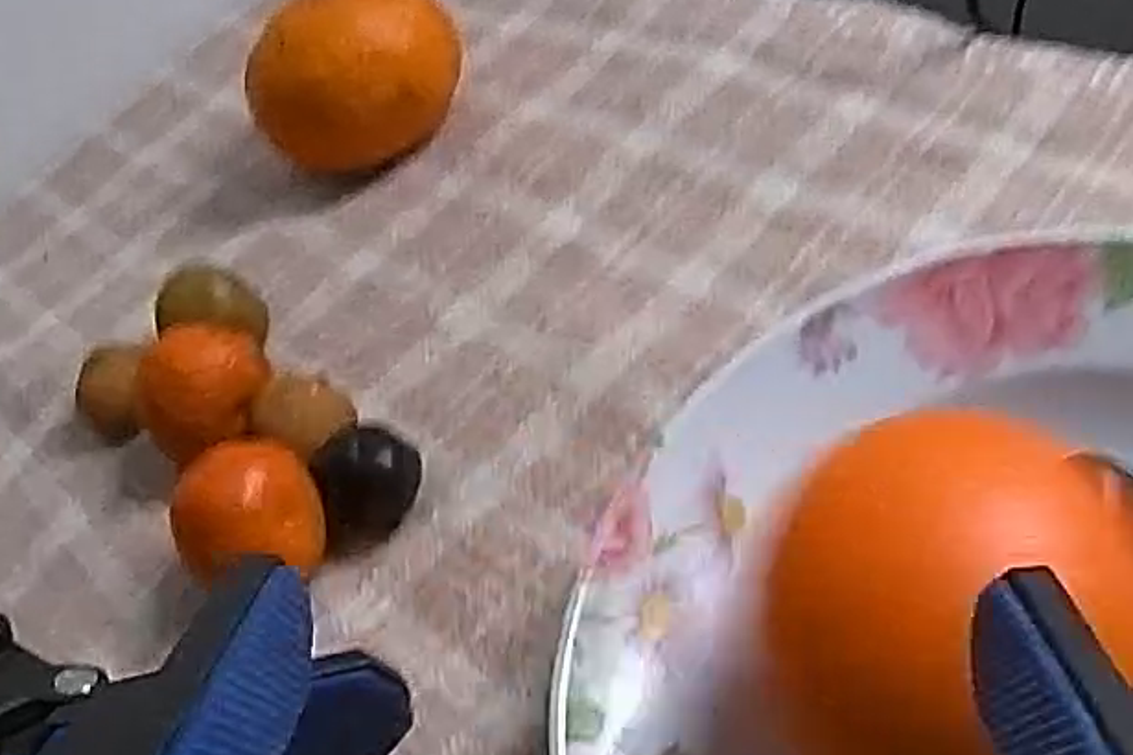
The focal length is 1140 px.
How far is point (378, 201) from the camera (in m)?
0.355
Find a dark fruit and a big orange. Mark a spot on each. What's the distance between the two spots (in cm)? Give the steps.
Dark fruit: at (363, 472), depth: about 25.2 cm
Big orange: at (885, 555), depth: about 14.9 cm
Difference in the image plane: about 9.6 cm
Depth difference = 25.2 - 14.9 = 10.3 cm
Straight-line distance = sqrt(difference in the image plane^2 + depth difference^2) = sqrt(9.6^2 + 10.3^2) = 14.1 cm
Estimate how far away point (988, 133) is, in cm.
30.2
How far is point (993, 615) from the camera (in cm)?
11.1
